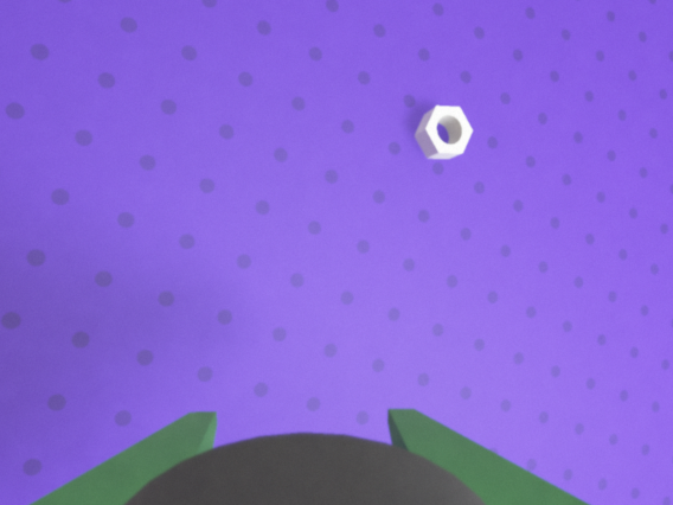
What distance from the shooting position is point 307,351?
7.18 inches

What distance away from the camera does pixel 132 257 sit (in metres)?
0.162

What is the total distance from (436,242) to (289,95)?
0.088 meters

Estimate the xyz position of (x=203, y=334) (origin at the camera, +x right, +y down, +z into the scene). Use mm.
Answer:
(-50, 31, 169)

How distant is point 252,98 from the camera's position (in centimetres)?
18.1

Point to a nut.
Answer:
(453, 128)

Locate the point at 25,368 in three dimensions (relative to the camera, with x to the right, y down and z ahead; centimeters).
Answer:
(-10.5, 3.9, 14.9)

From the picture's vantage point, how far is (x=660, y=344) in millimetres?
246

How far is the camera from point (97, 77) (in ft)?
0.533

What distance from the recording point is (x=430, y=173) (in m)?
0.206

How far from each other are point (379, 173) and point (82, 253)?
11.9cm

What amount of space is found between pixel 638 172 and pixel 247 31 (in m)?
0.206

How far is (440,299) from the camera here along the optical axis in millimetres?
204

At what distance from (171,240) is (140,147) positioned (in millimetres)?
35

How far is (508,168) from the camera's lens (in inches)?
8.66
